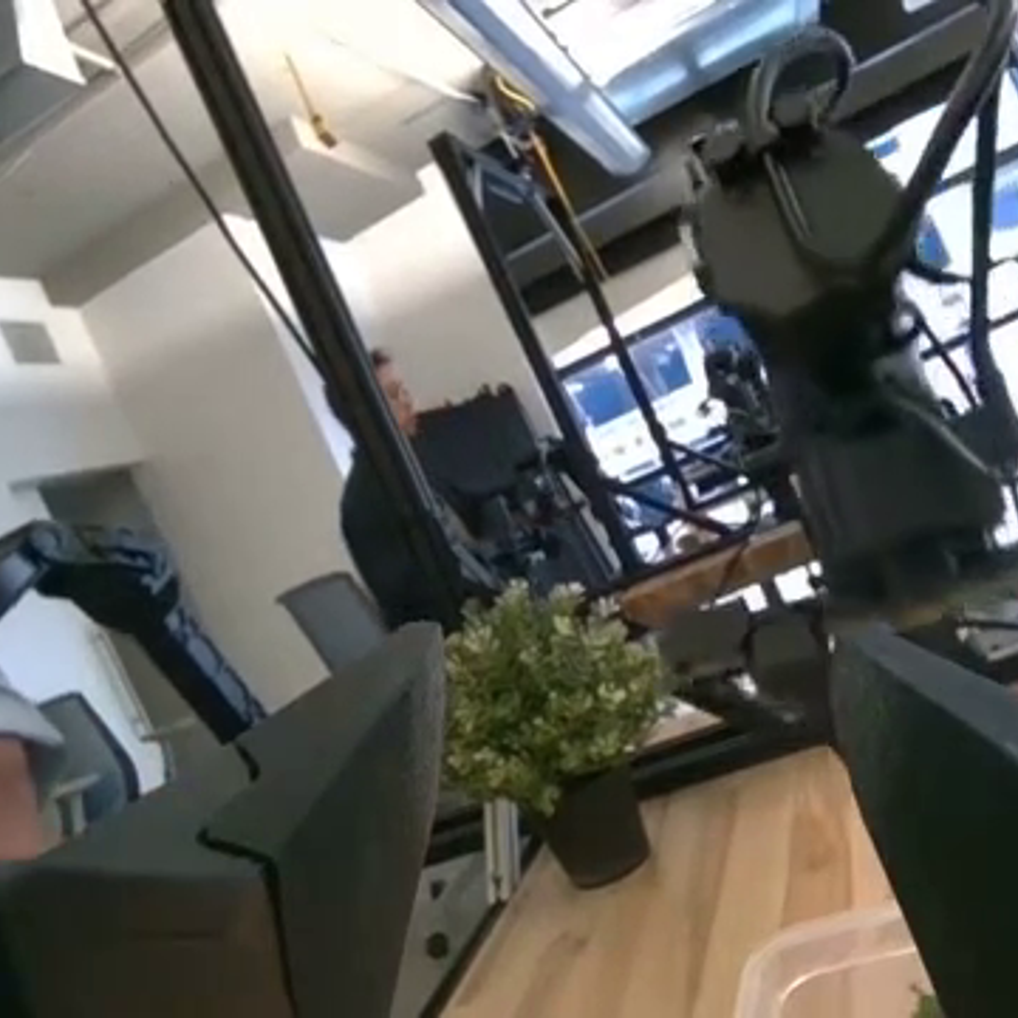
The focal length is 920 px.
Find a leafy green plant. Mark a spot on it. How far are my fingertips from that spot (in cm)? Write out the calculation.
Where the fingertips would meet: pixel (663, 661), depth ≈ 10.9 cm
Leafy green plant: pixel (552, 677), depth ≈ 63.0 cm
Ahead = object depth − fingertip depth = 63.0 − 10.9 = 52.1 cm
Right of the fingertips ≈ -2.5 cm
Down from the fingertips ≈ 10.0 cm
Total distance = √(ahead² + right² + down²) = √(52.1² + (-2.5)² + 10.0²) = 53.1 cm
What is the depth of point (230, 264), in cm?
405.2
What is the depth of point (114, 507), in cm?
407.5
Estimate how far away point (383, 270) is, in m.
4.292
